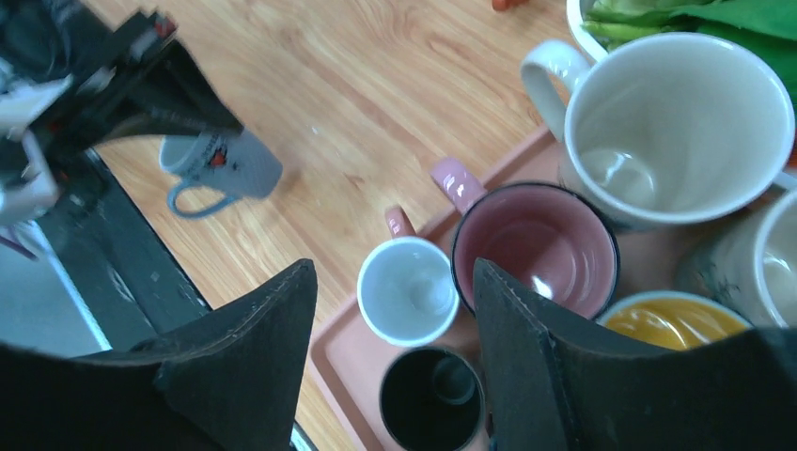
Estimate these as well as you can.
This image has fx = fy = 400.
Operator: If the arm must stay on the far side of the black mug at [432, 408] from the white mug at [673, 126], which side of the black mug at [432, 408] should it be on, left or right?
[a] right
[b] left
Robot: [b] left
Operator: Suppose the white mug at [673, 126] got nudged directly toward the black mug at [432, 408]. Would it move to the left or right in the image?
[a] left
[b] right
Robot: [a] left
